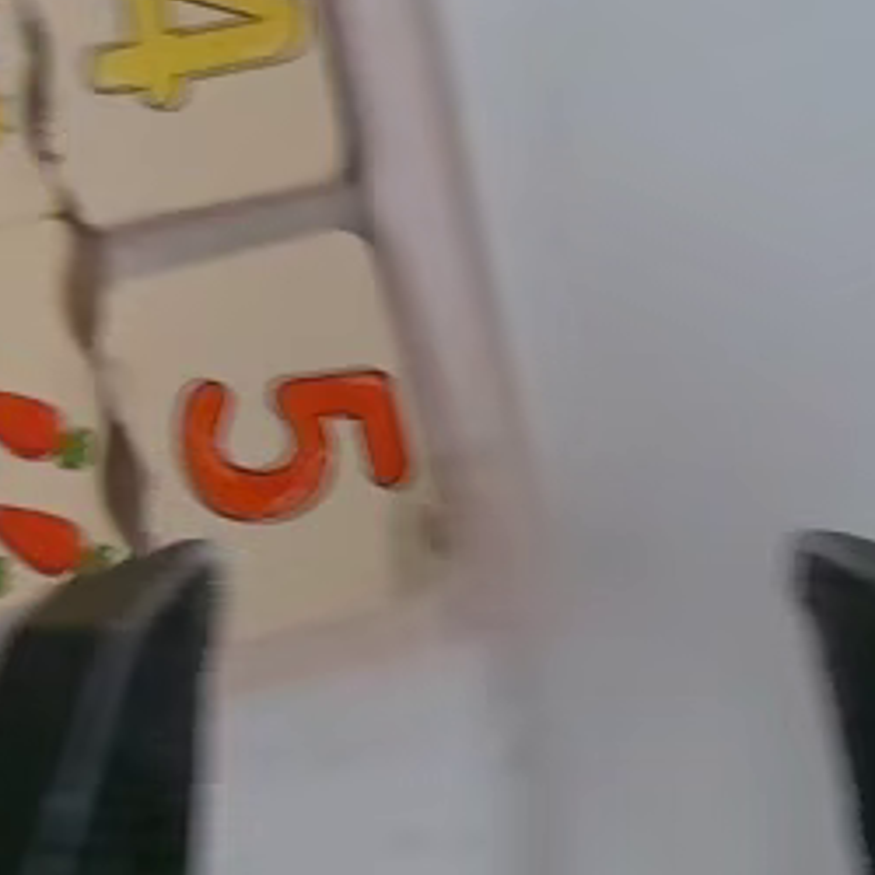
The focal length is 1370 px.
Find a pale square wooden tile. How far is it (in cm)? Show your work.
Pixel: (253, 362)
Edges: (228, 260), (318, 620)
Apparent size = sqrt((318 - 228)**2 + (620 - 260)**2) = 371 px
Real size ~ 3.5 cm
Depth = focal length * real size / apparent size = 1370 * 3.5 / 371 = 12.9 cm
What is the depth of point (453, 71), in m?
0.130
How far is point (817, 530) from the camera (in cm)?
13.2
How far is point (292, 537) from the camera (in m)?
0.131
